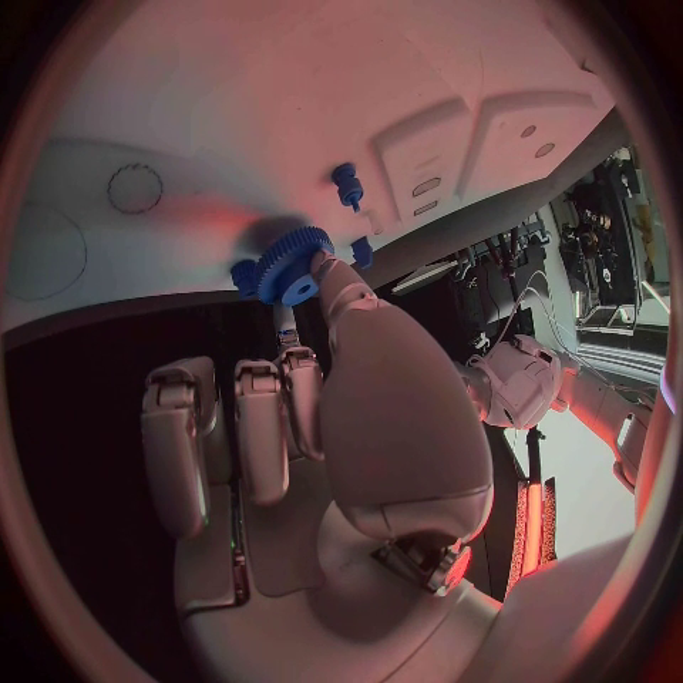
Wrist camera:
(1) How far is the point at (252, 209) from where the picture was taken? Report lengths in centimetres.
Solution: About 9.0 centimetres.
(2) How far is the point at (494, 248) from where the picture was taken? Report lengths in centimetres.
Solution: About 54.8 centimetres.
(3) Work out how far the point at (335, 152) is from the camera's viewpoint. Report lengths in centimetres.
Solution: About 7.6 centimetres.
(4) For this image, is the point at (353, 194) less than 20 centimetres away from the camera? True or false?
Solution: True.
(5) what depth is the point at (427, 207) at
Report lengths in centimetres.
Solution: About 14.6 centimetres.
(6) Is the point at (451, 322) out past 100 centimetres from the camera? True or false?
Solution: True.
